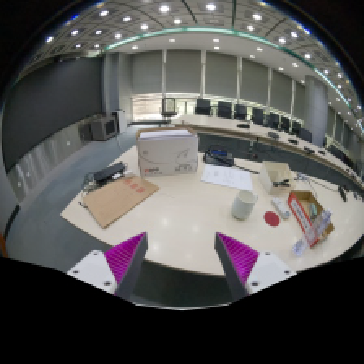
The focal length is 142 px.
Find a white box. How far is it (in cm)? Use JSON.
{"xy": [168, 153], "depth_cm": 71.6}
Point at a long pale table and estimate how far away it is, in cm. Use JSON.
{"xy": [179, 220], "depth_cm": 54.4}
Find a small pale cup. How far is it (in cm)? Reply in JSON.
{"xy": [243, 205], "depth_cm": 50.1}
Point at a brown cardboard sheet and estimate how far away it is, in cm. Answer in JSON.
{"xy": [117, 198], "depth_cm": 61.6}
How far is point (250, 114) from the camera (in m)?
4.597
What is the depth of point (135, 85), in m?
4.122
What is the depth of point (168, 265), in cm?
39.1
